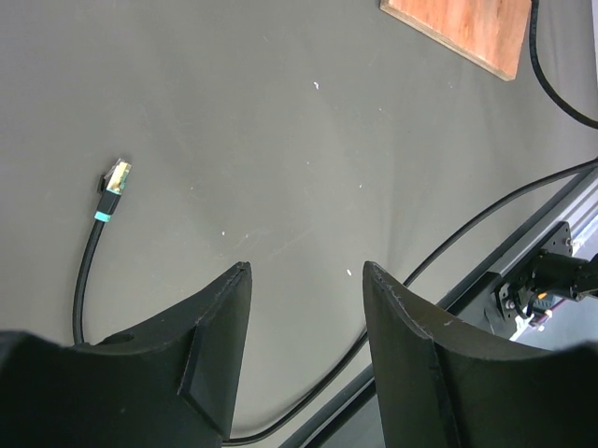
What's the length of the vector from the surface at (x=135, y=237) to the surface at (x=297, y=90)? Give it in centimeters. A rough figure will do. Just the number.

18

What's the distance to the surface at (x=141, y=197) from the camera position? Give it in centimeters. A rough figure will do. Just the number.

27

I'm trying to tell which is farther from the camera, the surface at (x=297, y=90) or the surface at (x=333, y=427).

surface at (x=333, y=427)

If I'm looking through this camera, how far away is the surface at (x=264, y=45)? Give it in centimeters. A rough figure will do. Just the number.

30

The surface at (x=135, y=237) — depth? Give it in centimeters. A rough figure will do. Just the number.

27

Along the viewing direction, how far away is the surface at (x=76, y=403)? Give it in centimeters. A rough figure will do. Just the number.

4

